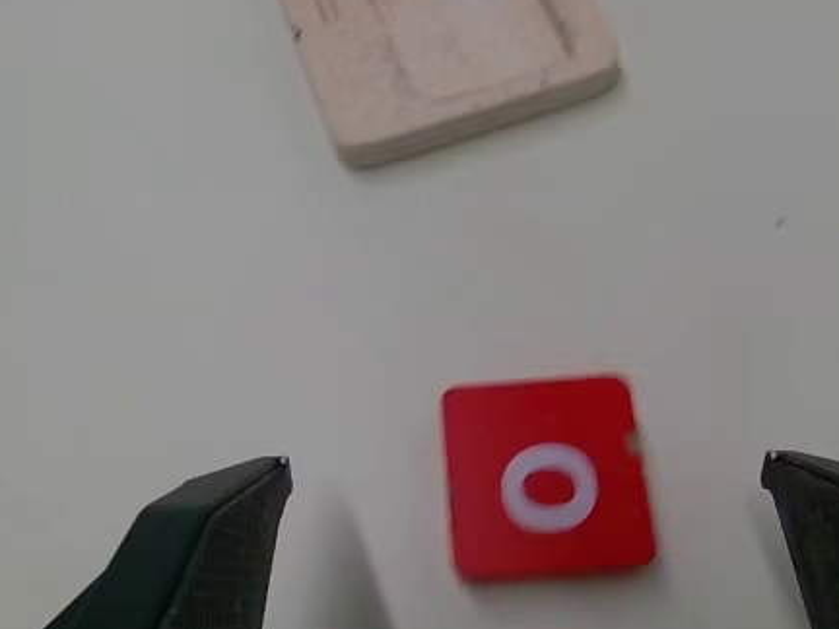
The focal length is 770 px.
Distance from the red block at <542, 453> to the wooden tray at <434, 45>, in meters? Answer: I'd say 0.095 meters.
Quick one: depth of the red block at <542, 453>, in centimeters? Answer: The camera is 12.2 centimeters from the red block at <542, 453>.
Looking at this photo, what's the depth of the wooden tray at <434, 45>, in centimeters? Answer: I'd say 16.1 centimeters.
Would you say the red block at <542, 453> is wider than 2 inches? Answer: No
